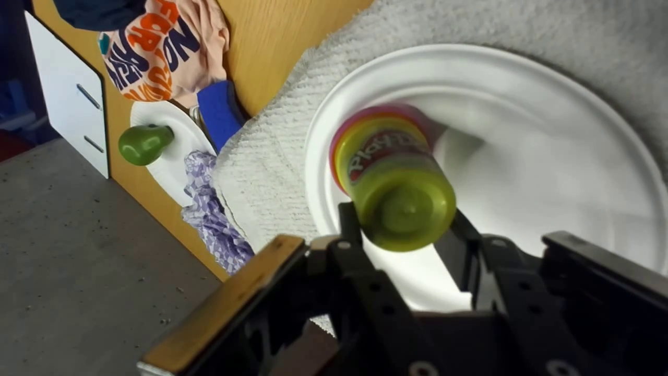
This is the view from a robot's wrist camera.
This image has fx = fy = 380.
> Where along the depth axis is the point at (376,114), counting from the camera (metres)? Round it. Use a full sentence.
Relative to the camera, the point at (376,114) sits at a depth of 0.18 metres.
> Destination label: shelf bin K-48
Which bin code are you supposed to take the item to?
K-48
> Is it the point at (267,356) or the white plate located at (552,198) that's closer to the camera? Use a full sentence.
Looking at the point at (267,356) and the white plate located at (552,198), what sits nearer the lens is the point at (267,356).
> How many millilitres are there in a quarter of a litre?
A quarter of a litre is 250 millilitres.
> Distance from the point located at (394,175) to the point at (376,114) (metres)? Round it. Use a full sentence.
The distance separating the point at (376,114) and the point located at (394,175) is roughly 0.05 metres.
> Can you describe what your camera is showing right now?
A black gripper is over a white plate with a Play-Doh container at its jaws, and a table beyond holds cloths and another plate with a green object on it.
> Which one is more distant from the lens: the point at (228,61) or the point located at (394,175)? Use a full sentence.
Out of the point at (228,61) and the point located at (394,175), the one further from the camera is the point at (228,61).
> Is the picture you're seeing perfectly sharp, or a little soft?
A little soft
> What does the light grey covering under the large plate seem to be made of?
Textured fabric, like a towel
